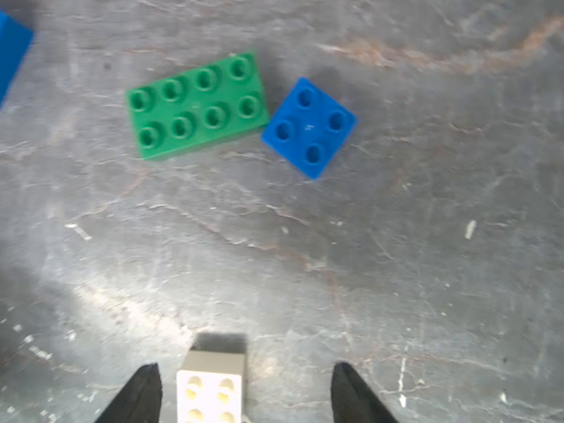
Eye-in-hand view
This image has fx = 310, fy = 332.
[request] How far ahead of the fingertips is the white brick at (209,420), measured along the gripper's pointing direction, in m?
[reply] 0.028 metres
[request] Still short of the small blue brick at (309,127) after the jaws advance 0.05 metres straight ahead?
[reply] yes
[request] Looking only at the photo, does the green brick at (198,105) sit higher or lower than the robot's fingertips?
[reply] higher
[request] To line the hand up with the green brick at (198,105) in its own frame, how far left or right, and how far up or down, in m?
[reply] 0.022 metres to the left, 0.063 metres up
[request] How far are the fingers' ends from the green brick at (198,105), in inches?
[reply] 4.2 inches
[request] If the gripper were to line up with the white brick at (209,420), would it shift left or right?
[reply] left
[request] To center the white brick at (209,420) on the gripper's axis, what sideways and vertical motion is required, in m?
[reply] 0.018 metres to the left, 0.068 metres down
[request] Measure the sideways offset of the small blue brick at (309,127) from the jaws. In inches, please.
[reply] 1.1 inches to the right
